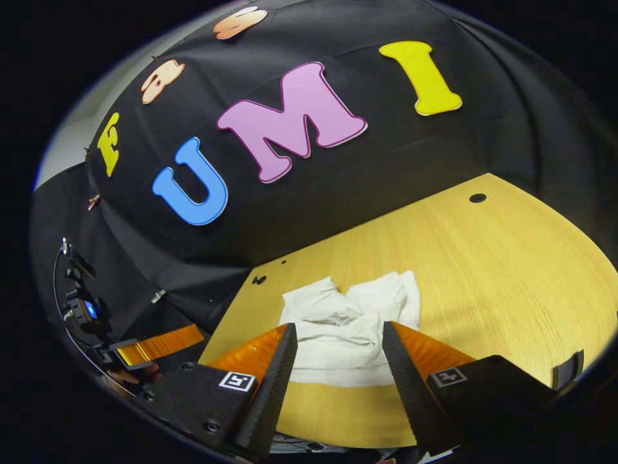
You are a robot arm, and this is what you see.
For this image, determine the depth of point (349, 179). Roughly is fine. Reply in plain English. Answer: Depth: 63 centimetres.
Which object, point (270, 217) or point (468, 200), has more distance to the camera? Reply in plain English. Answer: I'd go with point (270, 217).
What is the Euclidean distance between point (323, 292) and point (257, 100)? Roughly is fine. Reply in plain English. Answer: Looks like 64 centimetres.
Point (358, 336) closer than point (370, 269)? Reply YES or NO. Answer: YES
